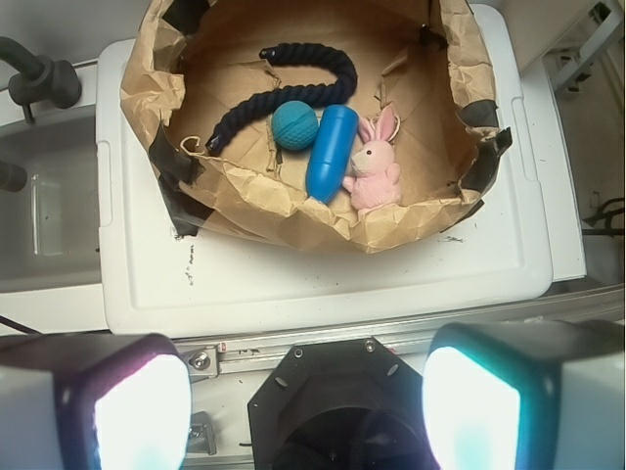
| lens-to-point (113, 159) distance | 30.5 cm |
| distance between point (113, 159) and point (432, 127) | 30.8 cm |
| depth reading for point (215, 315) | 29.2 cm |
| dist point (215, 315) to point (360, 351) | 13.3 cm |
